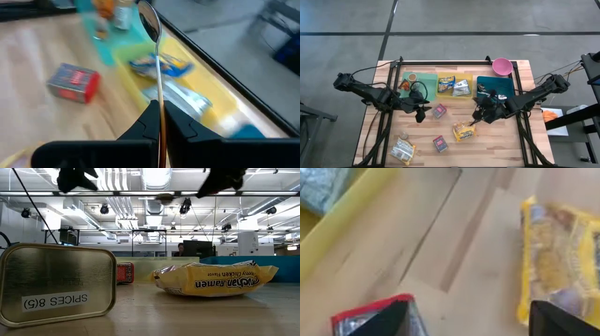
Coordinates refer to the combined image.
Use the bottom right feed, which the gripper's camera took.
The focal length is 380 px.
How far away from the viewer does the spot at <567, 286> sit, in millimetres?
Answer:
Estimated at 347 mm.
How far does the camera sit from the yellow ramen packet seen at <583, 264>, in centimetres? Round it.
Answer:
Approximately 37 cm.
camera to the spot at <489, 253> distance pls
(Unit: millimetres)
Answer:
Around 393 mm.
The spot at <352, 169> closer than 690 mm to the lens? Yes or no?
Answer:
yes
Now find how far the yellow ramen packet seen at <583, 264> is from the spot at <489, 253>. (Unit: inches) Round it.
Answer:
4 in or so.
